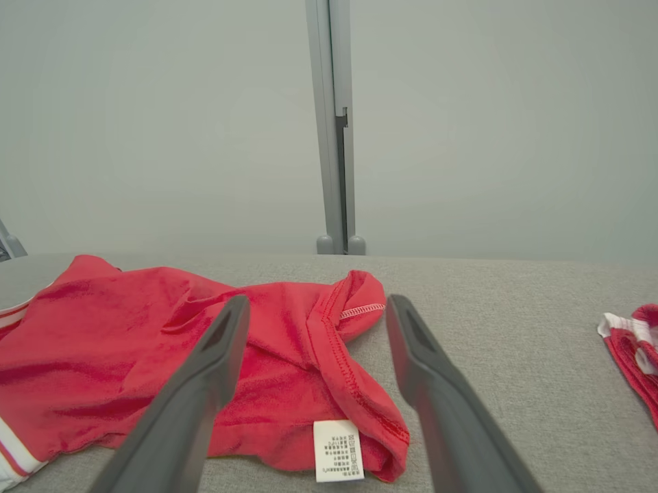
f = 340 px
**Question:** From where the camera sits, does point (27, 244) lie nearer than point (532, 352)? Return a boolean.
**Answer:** false

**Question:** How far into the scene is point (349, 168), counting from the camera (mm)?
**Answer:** 704 millimeters

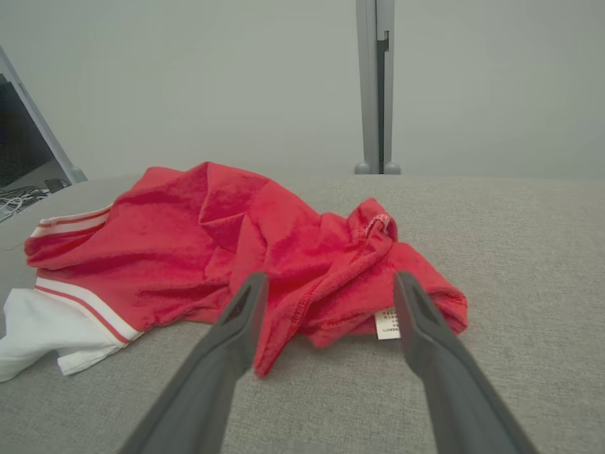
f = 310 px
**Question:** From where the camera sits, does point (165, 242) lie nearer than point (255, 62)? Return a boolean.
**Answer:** true

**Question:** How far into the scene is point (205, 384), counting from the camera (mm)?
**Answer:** 65 millimeters

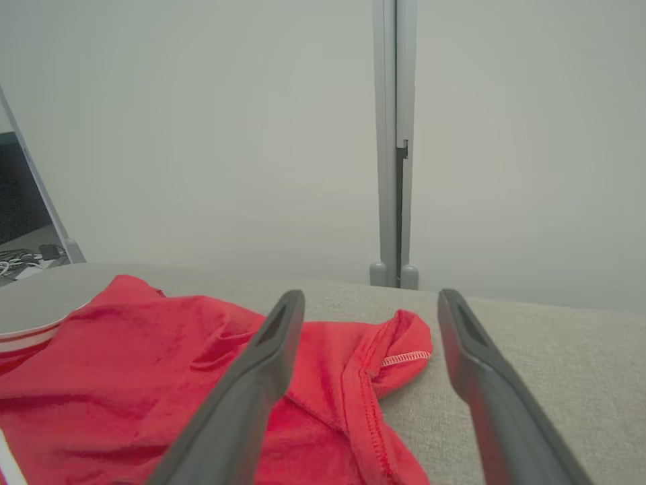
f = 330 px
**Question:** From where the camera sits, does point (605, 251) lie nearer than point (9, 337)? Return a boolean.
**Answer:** false

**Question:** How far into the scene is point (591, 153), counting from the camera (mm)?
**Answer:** 509 millimeters

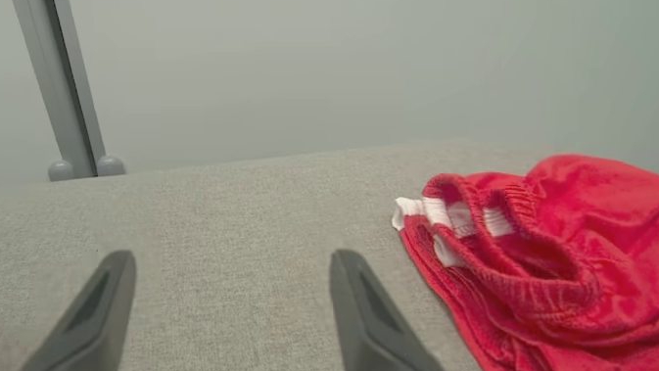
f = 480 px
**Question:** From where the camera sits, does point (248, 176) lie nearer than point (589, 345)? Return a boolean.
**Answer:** false

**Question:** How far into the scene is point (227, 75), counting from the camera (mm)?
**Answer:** 669 millimeters

